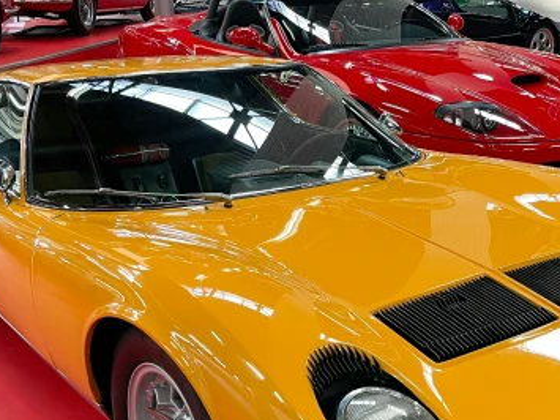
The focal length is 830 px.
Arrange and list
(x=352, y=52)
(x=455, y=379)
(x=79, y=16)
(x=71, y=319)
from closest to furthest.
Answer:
(x=455, y=379) → (x=71, y=319) → (x=352, y=52) → (x=79, y=16)

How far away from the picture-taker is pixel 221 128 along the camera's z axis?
2.87 meters

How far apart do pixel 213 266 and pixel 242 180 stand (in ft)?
2.10

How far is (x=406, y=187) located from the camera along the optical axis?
2.71 m

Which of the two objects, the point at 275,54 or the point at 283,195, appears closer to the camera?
the point at 283,195

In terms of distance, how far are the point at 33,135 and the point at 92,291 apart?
777mm

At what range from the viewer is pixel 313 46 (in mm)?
5594

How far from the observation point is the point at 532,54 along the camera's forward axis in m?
5.71

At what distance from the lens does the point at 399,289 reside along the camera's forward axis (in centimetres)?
204

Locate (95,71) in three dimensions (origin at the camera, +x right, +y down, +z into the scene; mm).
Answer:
(-651, -483, 3009)

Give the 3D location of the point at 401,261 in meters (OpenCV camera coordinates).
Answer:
(0.32, 0.14, 2.18)

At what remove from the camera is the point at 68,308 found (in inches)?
89.8

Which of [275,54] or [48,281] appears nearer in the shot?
[48,281]

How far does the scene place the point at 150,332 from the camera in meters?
1.94

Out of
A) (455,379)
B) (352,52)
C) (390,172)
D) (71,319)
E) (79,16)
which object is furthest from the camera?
(79,16)

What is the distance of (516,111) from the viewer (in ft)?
15.1

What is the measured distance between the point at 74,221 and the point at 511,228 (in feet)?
4.21

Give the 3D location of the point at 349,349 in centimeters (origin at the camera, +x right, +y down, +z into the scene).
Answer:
(15, 30, 176)

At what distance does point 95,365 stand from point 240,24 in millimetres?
4071

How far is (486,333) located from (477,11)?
7972 millimetres

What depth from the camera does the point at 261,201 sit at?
2534 mm

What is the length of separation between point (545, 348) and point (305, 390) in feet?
1.95

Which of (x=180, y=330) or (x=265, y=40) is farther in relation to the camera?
(x=265, y=40)
